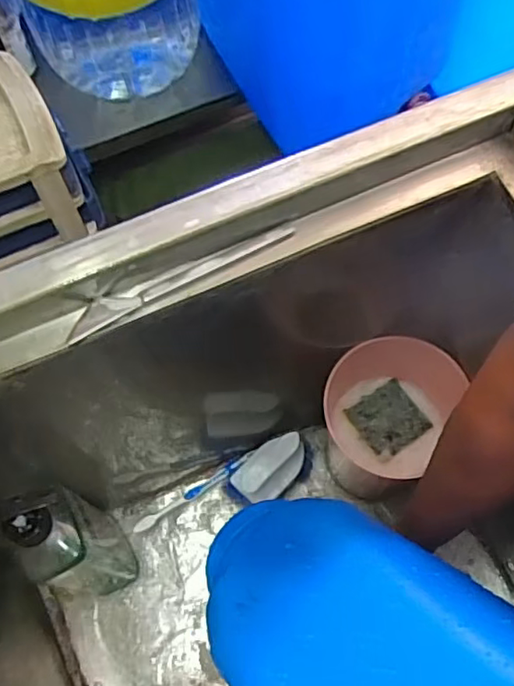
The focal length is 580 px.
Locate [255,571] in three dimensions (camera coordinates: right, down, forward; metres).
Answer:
(-0.001, 0.178, 0.427)

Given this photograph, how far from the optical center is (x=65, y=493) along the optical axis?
54.3cm

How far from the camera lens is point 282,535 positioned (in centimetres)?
43.1

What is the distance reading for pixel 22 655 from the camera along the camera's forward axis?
25.82 inches

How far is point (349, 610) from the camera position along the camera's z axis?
35.0cm

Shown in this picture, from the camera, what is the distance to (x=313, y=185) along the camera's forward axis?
0.416m

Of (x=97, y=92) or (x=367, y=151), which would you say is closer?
(x=367, y=151)

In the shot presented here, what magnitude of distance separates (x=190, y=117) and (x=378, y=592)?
63.7 centimetres

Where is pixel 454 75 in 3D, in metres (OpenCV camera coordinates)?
(0.208, -0.268, 0.662)

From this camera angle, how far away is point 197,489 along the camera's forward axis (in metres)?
0.735

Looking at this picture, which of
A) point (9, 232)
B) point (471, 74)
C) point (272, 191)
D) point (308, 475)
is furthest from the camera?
point (308, 475)

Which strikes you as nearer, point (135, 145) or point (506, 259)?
point (506, 259)

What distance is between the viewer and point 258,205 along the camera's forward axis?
410mm

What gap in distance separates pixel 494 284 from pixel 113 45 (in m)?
0.520

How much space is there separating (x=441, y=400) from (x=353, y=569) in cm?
31.3

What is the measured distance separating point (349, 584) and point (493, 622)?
0.094 m

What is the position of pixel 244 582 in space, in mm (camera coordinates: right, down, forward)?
(-10, 187, 427)

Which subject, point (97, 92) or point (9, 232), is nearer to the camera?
point (9, 232)

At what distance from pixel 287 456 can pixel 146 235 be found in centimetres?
37.2

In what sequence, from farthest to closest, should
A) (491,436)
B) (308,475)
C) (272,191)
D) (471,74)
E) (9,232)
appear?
(308,475)
(471,74)
(9,232)
(272,191)
(491,436)

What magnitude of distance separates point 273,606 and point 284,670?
0.166 ft

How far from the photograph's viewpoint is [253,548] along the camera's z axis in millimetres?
442

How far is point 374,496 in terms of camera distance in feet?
2.409
